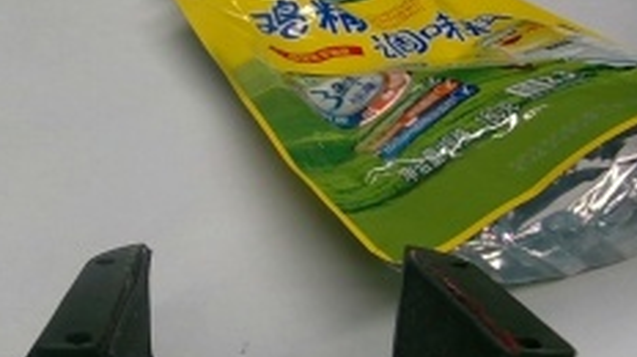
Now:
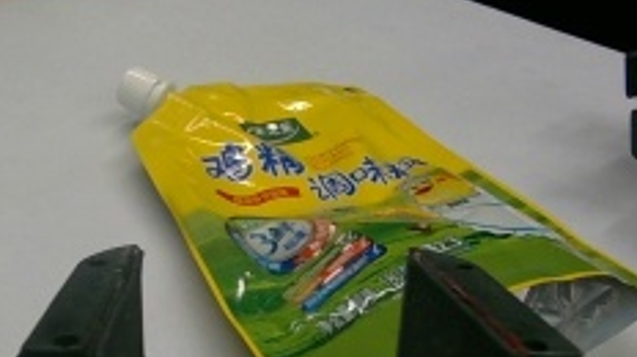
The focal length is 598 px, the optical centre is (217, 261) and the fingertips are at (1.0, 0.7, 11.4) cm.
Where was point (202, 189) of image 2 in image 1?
[254, 42]
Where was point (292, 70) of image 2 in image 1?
out of view
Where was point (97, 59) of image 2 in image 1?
out of view
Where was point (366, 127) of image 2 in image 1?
out of view
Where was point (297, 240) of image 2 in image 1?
[366, 92]
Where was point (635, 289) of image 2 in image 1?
out of view
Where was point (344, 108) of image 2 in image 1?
out of view
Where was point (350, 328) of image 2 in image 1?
[439, 173]
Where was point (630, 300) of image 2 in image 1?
out of view
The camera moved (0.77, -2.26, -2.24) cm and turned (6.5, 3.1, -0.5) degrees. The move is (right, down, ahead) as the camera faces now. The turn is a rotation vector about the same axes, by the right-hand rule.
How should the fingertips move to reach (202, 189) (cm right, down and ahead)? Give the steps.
In image 1: (254, 42)
Lens distortion: small
With the camera's turn undone = (254, 42) rotated by (-6.5, -3.1, 0.5) degrees = (222, 117)
Shift in y = 117 - 189 = -72 px
Pixels from centre = 117 - 261 = -144 px
Depth = (focal length * move down - pixels from centre * move ahead) / shift = (598 * (-2.26) - (-144) * (-2.24)) / (-72) = (-1351.48 - 322.56) / (-72) = -1674.04 / (-72) = 23.3 cm
Right of the camera = (x - centre x) * depth / focal length = (202 - 217) * 23.3 / 598 = -0.6 cm
Down from the camera = (y - centre y) * depth / focal length = (189 - 261) * 23.3 / 598 = -2.8 cm
Offset = (right, down, depth) - fingertips = (-0.6, -2.8, 23.3) - (1.0, 0.7, 11.4) = (-1.6, -3.5, 11.9) cm
Between the fingers? no
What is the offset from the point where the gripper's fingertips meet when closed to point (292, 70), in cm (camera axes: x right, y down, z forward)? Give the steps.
In image 1: out of view, so can't triangulate
Estimated depth: about 35.0 cm
Right of the camera = (x - centre x) * depth / focal length = (292 - 217) * 35.0 / 598 = 4.4 cm
Down from the camera = (y - centre y) * depth / focal length = (70 - 261) * 35.0 / 598 = -11.2 cm
Offset = (right, down, depth) - fingertips = (4.4, -11.2, 35.0) - (1.0, 0.7, 11.4) = (3.4, -11.9, 23.6) cm
Between the fingers? no
